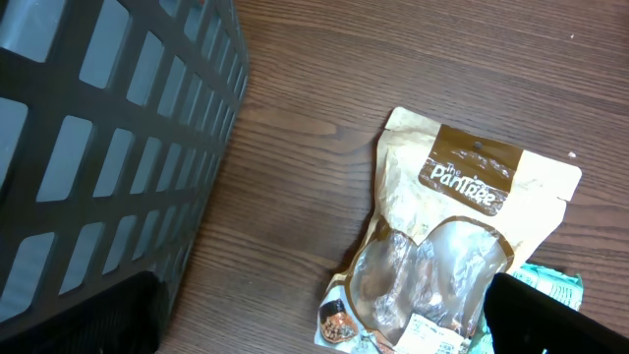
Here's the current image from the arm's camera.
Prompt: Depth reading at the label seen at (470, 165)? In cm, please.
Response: 26.2 centimetres.

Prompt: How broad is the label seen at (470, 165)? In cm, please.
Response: 6.9 centimetres.

